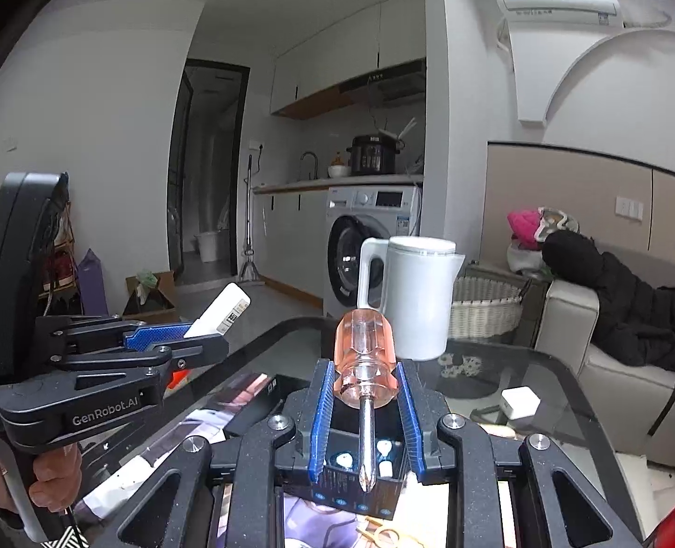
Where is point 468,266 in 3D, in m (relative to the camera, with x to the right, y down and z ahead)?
(0.638, -0.043, 1.302)

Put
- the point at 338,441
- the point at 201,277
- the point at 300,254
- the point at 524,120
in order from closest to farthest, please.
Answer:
the point at 338,441 → the point at 524,120 → the point at 300,254 → the point at 201,277

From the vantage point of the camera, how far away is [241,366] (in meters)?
0.51

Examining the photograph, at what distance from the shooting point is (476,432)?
0.204 ft

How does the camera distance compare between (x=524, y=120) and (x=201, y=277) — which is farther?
(x=201, y=277)

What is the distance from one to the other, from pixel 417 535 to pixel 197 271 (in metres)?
3.10

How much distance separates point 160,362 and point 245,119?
110.80 inches

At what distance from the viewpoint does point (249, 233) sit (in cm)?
260.7

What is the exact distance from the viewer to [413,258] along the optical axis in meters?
0.49

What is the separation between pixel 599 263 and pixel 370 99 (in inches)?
73.29

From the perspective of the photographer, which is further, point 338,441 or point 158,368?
point 338,441

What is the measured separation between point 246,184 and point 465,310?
2.27 meters

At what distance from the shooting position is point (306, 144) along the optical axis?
2696mm

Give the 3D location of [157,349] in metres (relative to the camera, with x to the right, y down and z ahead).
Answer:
(-0.089, 0.034, 0.116)

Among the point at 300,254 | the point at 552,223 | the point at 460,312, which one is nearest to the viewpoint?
the point at 460,312

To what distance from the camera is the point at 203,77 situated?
2.40 m

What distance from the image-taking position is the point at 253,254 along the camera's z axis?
2.63 metres

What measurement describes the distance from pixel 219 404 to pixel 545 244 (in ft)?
3.88

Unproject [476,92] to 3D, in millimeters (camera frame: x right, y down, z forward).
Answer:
(741, -1043, 1237)

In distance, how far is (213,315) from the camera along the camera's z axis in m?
0.17

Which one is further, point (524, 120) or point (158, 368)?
point (524, 120)

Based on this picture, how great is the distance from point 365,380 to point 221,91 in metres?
3.76

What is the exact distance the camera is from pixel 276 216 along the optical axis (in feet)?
7.63
